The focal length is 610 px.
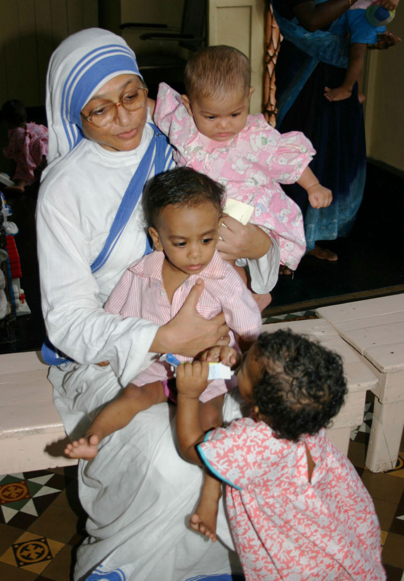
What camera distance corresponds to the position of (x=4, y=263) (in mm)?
4004

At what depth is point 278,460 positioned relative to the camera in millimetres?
1696

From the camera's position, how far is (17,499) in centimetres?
262

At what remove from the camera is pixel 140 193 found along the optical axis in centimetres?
200

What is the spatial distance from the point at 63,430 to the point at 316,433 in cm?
91

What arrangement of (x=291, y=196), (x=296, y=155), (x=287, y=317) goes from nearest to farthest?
1. (x=296, y=155)
2. (x=287, y=317)
3. (x=291, y=196)

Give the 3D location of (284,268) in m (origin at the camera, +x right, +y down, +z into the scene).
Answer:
(0.67, -0.18, 4.89)

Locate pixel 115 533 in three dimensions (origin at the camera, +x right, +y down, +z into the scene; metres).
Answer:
(-0.27, 0.76, 1.90)

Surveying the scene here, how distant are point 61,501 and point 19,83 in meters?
8.37

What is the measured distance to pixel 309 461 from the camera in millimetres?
1772

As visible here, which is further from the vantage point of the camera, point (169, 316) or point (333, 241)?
point (333, 241)

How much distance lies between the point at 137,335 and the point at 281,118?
11.3 feet

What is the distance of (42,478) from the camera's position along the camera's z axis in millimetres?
2766

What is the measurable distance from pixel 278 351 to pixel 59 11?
940 cm

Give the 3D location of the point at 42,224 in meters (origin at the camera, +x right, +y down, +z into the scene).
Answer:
(-0.50, -0.21, 1.89)

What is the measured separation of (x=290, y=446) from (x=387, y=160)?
4.84 metres

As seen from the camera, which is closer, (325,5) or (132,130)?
(132,130)

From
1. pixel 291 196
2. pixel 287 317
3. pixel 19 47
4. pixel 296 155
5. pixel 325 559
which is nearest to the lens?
pixel 325 559

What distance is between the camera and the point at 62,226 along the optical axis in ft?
6.20

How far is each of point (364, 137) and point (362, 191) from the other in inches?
17.7

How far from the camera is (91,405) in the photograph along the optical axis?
6.62ft

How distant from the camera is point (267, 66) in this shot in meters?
4.54

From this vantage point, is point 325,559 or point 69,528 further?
point 69,528
